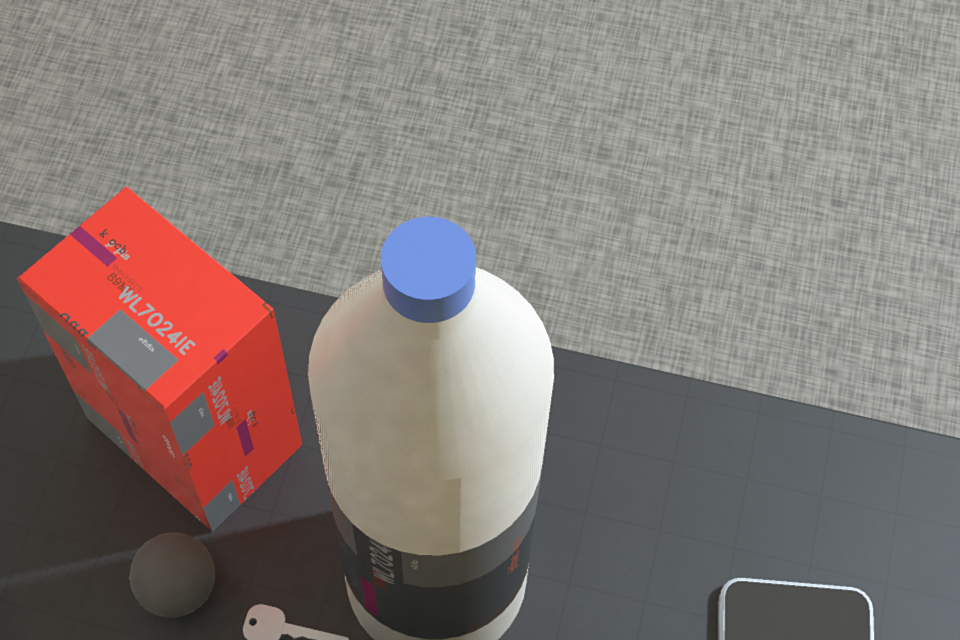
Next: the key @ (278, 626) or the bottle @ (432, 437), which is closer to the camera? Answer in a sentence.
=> It looks like the bottle is nearer.
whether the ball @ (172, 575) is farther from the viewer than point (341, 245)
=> No.
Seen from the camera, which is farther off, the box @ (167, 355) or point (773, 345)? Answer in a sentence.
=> Point (773, 345), it's more distant.
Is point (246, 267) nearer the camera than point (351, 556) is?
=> No.
